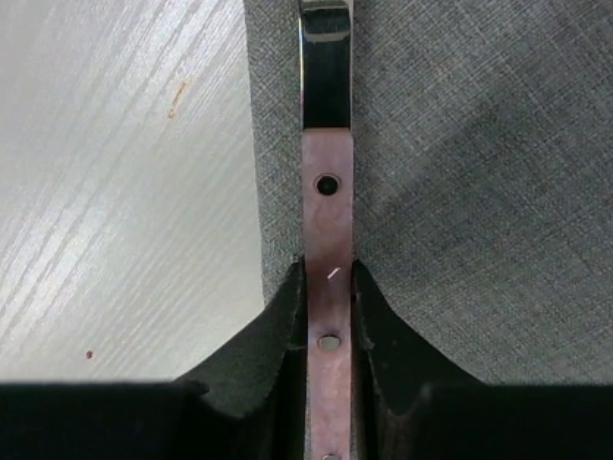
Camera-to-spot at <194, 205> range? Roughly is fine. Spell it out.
one hundred fifty-six millimetres
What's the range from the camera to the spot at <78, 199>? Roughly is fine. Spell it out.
one hundred sixty-four millimetres
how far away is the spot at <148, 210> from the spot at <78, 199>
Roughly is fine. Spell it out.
twenty-one millimetres
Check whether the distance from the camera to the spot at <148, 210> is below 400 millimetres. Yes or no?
yes
